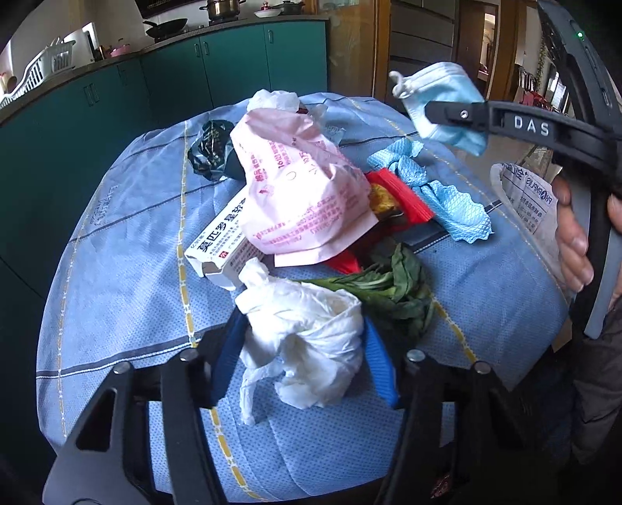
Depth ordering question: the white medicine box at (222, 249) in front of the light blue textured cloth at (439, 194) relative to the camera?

Yep

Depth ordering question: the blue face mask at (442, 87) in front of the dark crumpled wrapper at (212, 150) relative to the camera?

Yep

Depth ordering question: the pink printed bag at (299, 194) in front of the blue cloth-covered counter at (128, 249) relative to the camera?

Yep

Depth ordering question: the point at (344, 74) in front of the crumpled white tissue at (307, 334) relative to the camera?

Nope

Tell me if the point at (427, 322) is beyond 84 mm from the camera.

Yep

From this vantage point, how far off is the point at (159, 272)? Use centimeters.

16.7 cm

